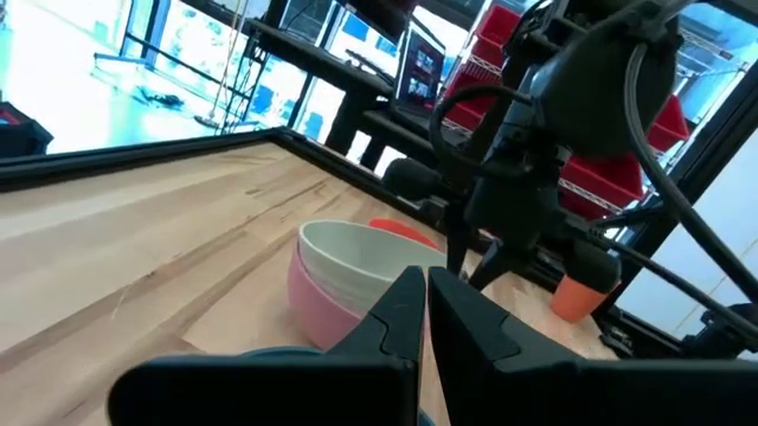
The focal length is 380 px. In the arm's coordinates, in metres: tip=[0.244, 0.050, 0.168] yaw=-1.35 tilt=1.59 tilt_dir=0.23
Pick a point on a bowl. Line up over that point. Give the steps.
Bowl: pixel (357, 256)
Spot straight below the gripper: below the image
Gap right in the image ≈ 0.014 m
Gap up in the image ≈ 0.246 m
Image right, in the arm's axes = (cos(yaw), sin(yaw)) = (cos(-1.35), sin(-1.35)) = (0.219, -0.976)
Image up, in the arm's axes = (-sin(yaw), cos(yaw)) = (0.976, 0.219)
Move = gap right × image right + gap up × image up = 0.014 × (0.219, -0.976) + 0.246 × (0.976, 0.219) = (0.243, 0.040) m
Target = tip + move = (0.244, 0.050) + (0.243, 0.040) = (0.487, 0.090) m
Distance to move = √(0.243² + 0.040²) = 0.246 m
Lined up before the move (within 0.02 m)? 0.246 ≥ 0.02, so no
